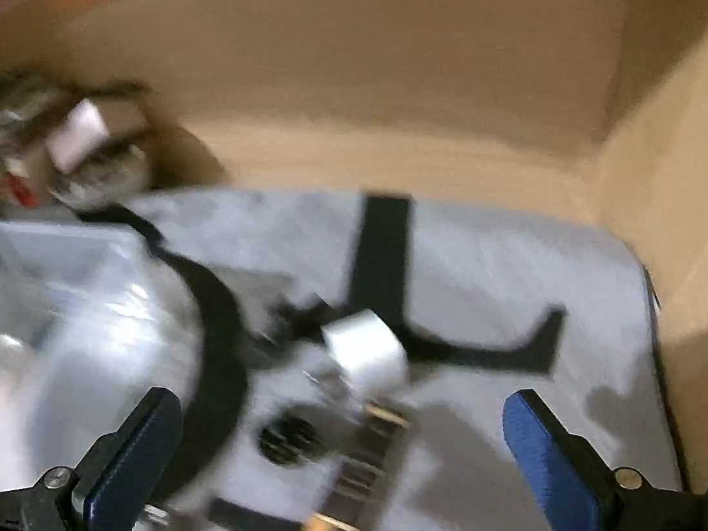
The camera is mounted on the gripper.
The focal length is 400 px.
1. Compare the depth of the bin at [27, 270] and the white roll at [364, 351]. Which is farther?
bin
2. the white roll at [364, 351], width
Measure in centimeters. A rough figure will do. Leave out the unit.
3
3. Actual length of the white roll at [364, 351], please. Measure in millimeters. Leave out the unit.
45
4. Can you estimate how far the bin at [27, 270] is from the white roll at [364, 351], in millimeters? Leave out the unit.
260
